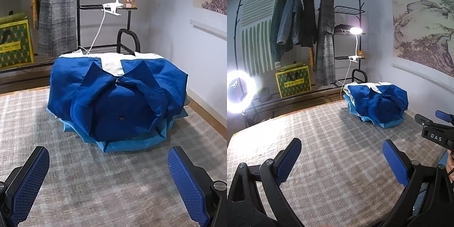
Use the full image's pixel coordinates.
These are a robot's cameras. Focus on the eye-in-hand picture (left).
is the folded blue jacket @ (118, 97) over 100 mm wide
yes

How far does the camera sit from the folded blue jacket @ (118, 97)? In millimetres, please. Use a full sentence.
In camera coordinates, the folded blue jacket @ (118, 97) has a depth of 392 mm.

